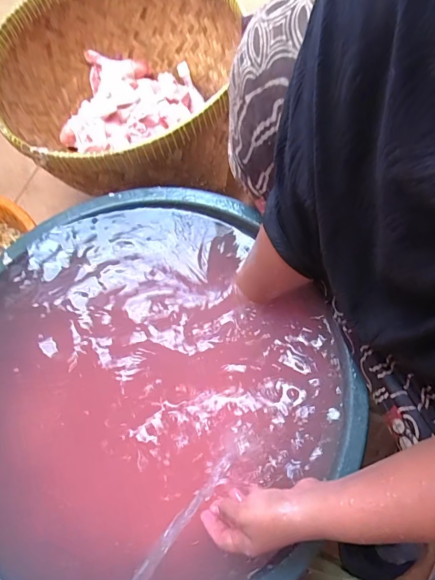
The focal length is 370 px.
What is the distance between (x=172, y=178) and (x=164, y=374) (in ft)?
1.109

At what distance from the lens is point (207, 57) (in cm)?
79.8

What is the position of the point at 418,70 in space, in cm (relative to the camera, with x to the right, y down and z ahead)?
(9.2, -9.7, 16.5)

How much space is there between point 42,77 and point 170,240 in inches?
18.93

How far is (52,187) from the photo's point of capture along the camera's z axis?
86.5 centimetres

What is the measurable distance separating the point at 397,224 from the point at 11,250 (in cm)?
52.5

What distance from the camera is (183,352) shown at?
48.3 centimetres

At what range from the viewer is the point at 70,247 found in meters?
0.551

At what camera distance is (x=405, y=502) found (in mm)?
265

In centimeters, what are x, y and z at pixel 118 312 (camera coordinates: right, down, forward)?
(-12.6, 3.5, 51.6)

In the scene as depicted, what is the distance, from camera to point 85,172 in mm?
601

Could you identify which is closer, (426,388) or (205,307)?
(426,388)

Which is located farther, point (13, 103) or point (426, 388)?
point (13, 103)

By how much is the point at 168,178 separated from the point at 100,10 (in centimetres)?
38.9

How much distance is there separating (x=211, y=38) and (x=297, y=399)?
695 millimetres

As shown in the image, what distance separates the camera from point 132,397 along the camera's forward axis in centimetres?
47.2

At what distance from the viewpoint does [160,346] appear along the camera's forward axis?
49.1 cm

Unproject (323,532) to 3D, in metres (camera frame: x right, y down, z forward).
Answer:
(0.092, 0.210, 0.295)

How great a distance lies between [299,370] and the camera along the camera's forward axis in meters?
0.455

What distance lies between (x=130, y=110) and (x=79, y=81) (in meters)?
0.122

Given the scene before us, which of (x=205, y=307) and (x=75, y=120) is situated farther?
(x=75, y=120)

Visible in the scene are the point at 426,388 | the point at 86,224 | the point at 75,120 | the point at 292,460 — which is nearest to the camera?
the point at 426,388

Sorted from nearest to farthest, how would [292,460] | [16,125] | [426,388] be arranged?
1. [426,388]
2. [292,460]
3. [16,125]
